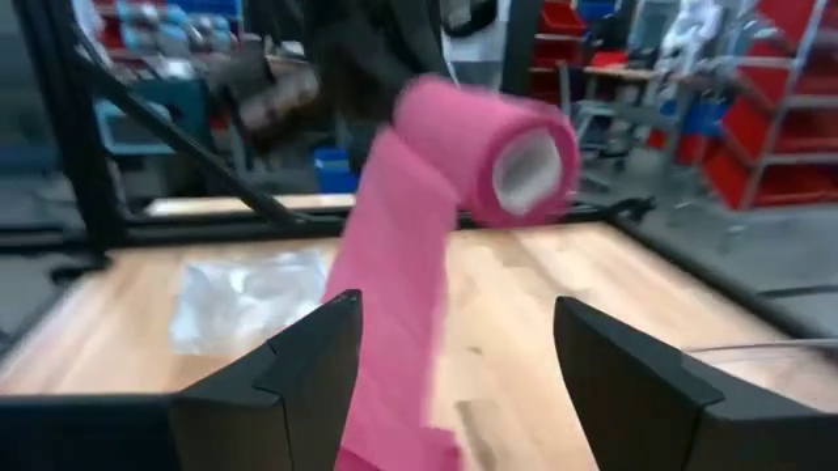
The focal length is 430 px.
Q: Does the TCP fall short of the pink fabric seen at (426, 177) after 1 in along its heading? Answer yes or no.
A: Yes.
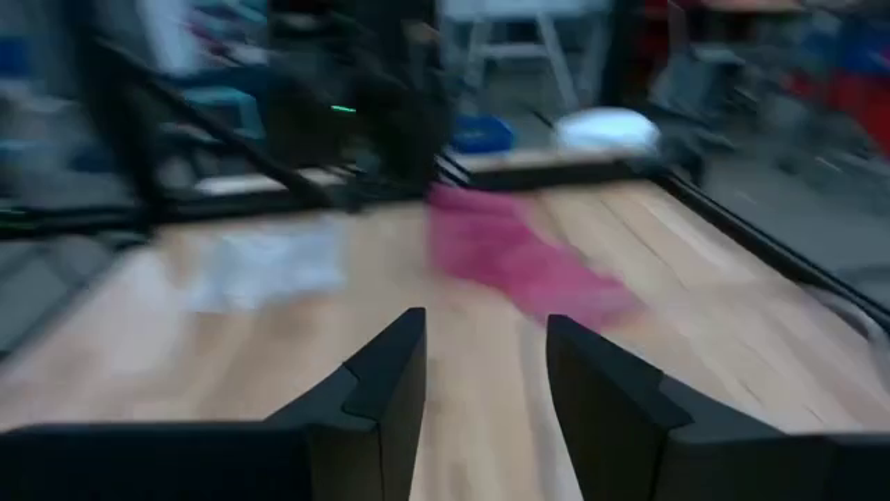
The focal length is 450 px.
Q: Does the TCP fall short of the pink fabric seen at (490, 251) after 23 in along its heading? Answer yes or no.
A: No.
